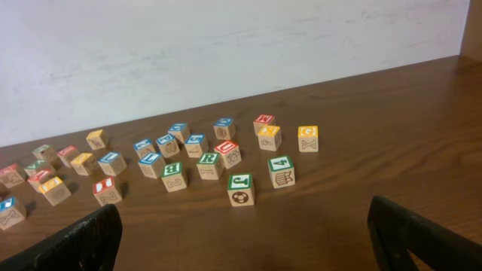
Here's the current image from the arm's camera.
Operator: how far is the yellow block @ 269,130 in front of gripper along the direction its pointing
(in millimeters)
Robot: 302mm.
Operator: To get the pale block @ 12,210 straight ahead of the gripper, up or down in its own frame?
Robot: Shift down.
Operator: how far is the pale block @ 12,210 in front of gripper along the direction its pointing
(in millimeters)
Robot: 212mm.
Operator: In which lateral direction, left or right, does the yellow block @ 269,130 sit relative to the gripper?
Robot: Looks like right.
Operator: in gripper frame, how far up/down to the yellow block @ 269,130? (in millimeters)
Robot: Go 92mm down.
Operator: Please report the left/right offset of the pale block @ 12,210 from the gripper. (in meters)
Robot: My estimate is 0.345m left.
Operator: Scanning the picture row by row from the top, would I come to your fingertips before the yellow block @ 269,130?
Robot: No.
